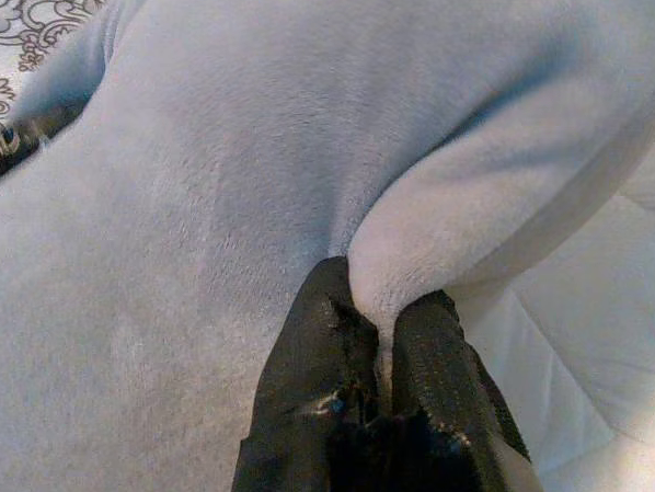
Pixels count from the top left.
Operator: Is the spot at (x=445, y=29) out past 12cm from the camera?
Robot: No
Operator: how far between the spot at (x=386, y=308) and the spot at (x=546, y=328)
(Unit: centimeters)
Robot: 22
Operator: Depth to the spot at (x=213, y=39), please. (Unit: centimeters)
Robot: 10
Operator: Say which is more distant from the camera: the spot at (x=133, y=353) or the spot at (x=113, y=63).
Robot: spot at (x=113, y=63)
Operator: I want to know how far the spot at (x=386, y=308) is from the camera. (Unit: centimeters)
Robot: 7
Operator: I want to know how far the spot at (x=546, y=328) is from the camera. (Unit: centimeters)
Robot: 26
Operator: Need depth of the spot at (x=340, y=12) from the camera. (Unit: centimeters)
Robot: 9
